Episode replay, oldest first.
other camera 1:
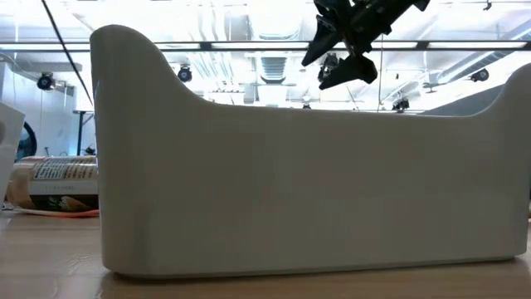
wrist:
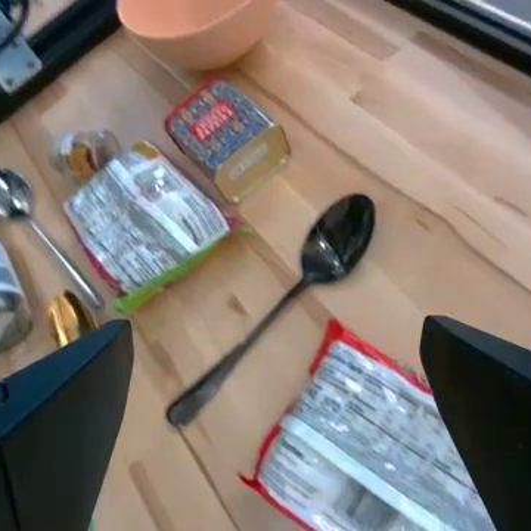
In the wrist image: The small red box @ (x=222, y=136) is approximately six centimetres in width.
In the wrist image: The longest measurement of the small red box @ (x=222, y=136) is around nine centimetres.
